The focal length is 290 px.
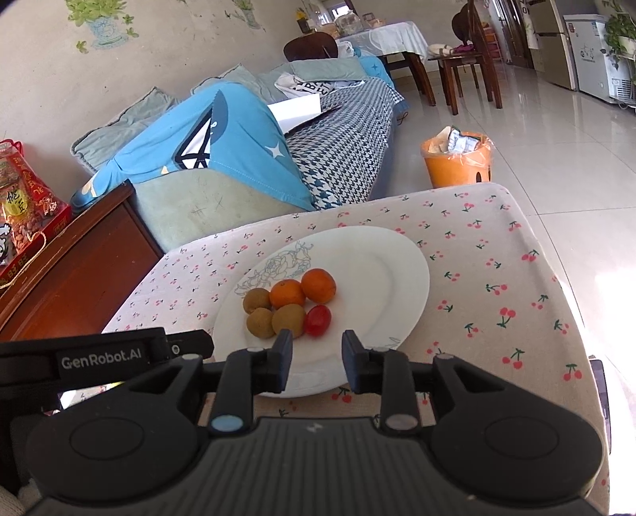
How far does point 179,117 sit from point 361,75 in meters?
1.56

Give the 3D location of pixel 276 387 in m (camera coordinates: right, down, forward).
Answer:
(-0.012, 0.039, 0.091)

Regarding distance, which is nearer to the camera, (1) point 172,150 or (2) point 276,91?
(1) point 172,150

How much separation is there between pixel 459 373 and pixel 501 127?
1777 mm

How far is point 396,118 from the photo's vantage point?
1.57 m

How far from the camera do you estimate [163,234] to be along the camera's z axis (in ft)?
1.73

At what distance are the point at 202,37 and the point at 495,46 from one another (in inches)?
192.33

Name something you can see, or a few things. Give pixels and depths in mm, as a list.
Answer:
- tomato (318, 320): 229 mm
- plate (382, 270): 264 mm

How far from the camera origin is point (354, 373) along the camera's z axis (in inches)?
3.76

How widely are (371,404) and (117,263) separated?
1.599ft

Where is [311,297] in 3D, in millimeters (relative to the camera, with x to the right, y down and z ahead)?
(-2, 25, 254)

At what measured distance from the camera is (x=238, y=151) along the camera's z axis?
0.38 meters

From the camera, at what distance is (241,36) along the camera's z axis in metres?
1.41

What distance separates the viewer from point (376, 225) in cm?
33.8

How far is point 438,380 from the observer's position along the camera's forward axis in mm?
77

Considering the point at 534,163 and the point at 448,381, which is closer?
the point at 448,381

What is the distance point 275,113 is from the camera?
1052 millimetres

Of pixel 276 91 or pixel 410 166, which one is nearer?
pixel 410 166
